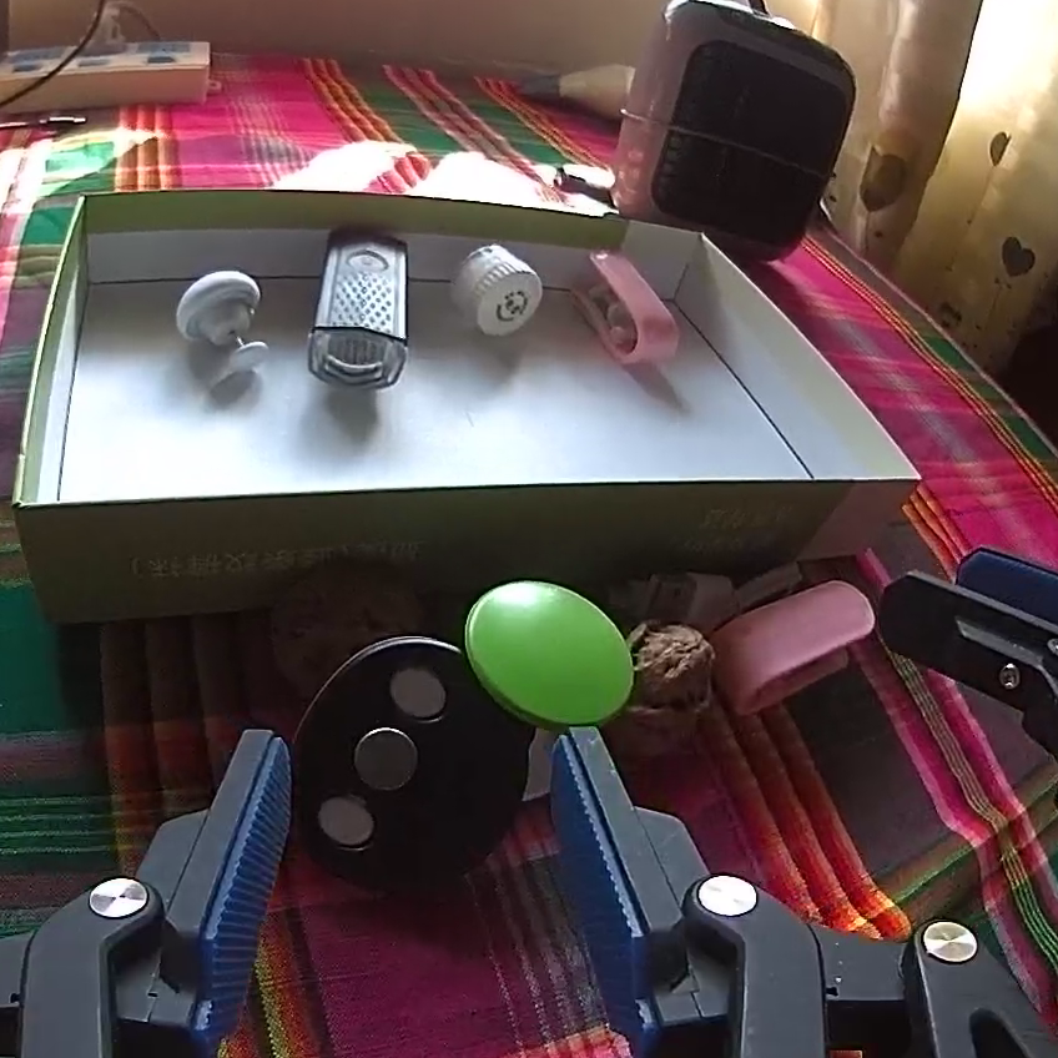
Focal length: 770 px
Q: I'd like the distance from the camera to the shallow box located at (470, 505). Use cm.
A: 15.3 centimeters
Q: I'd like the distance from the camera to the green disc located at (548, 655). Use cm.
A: 13.7 centimeters
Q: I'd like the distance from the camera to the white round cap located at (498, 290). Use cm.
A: 23.9 centimeters
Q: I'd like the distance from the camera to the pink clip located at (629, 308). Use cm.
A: 24.9 centimeters
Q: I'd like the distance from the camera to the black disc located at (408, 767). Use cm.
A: 12.5 centimeters
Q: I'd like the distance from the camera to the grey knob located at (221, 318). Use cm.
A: 20.9 centimeters
